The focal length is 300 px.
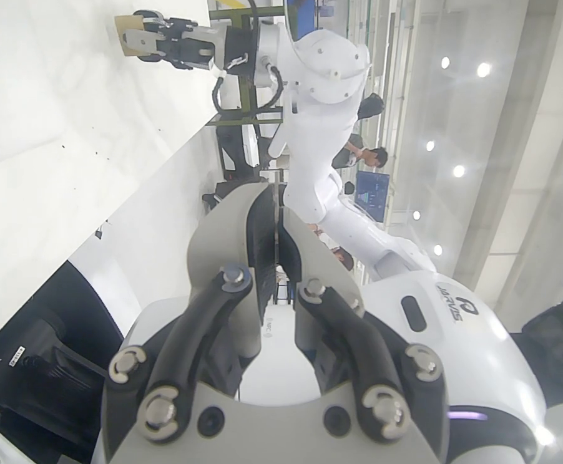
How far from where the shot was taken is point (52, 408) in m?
0.631

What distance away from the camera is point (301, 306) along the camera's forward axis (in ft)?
0.301

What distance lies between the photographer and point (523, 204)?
405.6 centimetres

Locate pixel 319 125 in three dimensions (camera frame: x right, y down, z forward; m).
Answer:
(0.052, -0.146, 0.400)

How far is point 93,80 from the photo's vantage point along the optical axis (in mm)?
322

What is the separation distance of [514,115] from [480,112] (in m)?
0.562

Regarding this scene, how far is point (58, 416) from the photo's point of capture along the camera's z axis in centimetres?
63.5

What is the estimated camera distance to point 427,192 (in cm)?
560.7

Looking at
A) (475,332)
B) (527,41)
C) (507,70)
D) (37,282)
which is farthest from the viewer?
(507,70)

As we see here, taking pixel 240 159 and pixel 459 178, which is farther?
pixel 459 178

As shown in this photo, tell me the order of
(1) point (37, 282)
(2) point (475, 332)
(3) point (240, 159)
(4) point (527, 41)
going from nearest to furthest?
(1) point (37, 282) → (2) point (475, 332) → (3) point (240, 159) → (4) point (527, 41)

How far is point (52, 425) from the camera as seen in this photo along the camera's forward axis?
61.7 centimetres

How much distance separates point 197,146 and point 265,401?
7.094 feet

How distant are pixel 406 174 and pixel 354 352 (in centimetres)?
637.3

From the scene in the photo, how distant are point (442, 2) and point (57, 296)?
6302 millimetres

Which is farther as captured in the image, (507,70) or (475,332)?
(507,70)

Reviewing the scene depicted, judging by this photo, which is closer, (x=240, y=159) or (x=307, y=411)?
(x=307, y=411)

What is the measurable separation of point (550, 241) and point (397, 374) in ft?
17.026

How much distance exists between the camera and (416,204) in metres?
5.891

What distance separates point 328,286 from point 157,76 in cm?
50.8

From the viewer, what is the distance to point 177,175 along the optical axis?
1.948 m

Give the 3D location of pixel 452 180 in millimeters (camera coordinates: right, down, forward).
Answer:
(2940, -878, 4972)

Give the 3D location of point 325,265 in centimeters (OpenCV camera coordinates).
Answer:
(1.5, 1.1, 10.2)
